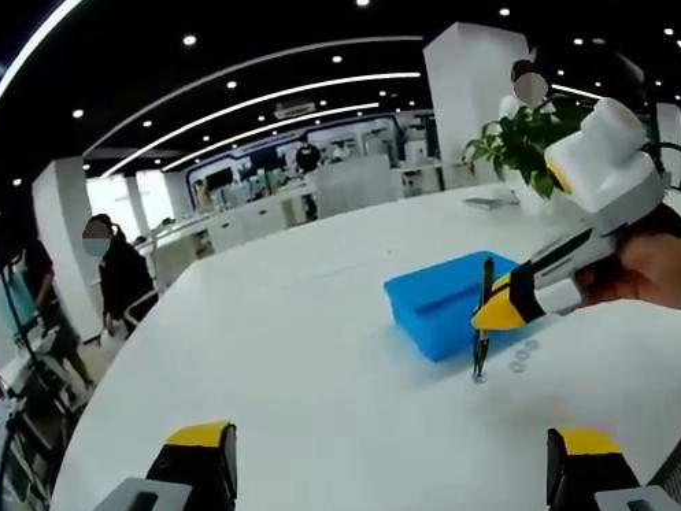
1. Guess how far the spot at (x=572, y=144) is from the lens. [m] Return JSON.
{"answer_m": 0.127}
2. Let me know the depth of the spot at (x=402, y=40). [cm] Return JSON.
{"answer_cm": 313.5}
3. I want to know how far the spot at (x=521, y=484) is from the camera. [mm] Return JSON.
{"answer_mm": 127}
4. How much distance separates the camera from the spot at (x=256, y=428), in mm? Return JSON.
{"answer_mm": 257}
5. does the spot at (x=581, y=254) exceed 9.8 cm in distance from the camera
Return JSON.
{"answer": true}
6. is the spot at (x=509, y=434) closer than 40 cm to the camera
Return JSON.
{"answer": true}
